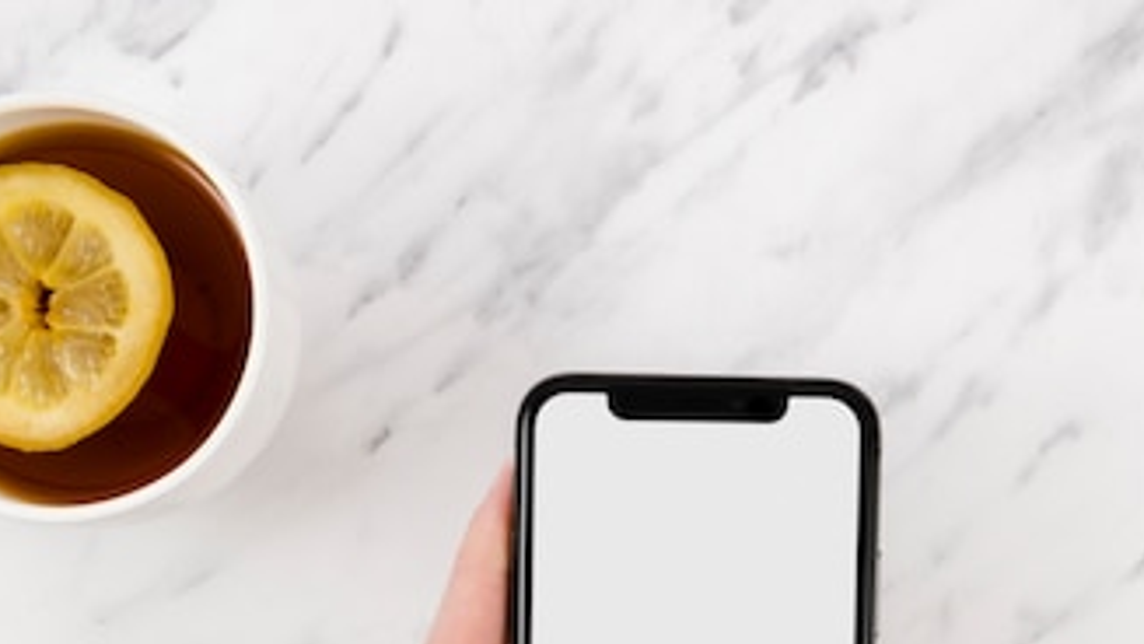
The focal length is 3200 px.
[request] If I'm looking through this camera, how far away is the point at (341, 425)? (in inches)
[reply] Estimated at 27 inches.
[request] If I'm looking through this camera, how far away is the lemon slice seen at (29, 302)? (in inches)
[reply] Estimated at 24 inches.
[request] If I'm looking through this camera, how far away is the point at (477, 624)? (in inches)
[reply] Estimated at 25 inches.
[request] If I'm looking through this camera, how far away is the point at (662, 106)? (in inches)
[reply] Estimated at 26 inches.
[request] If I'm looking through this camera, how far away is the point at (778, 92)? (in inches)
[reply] Estimated at 26 inches.
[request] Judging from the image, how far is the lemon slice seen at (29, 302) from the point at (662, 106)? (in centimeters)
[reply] That's roughly 14 centimeters.
